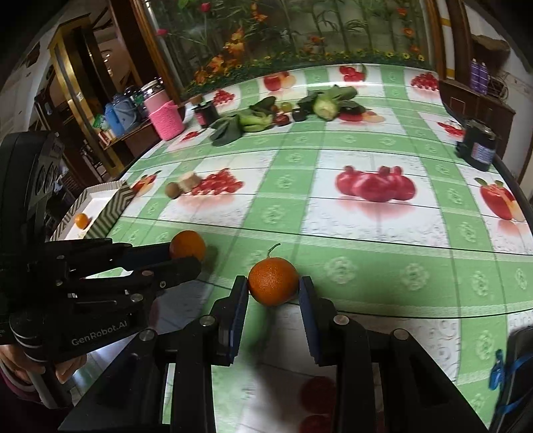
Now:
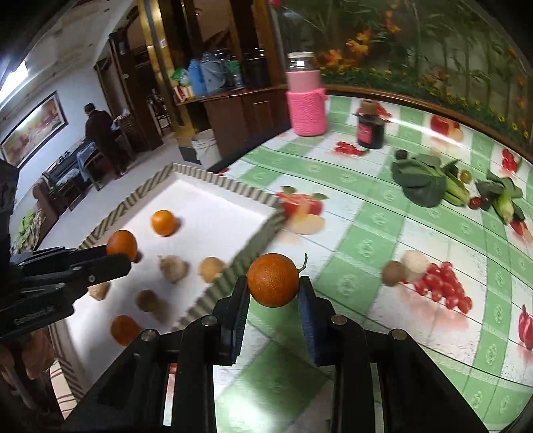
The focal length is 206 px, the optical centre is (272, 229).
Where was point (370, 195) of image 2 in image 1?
[187, 157]
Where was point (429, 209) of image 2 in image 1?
[228, 144]
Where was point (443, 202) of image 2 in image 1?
[246, 134]
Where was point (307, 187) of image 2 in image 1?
[154, 170]
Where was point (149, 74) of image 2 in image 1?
[77, 127]
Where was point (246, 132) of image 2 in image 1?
hidden
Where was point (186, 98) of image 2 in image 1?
[110, 140]
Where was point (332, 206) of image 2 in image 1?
[161, 174]
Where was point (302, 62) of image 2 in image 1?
[151, 90]
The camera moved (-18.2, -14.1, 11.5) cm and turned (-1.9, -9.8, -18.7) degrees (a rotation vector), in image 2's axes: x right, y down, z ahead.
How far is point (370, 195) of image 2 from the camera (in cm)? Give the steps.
In image 1: (187, 157)
Lens distortion: too large to triangulate
Estimated depth ≈ 25.3 cm
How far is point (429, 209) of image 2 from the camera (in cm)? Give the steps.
In image 1: (228, 144)
Lens distortion: too large to triangulate
Estimated depth ≈ 21.8 cm
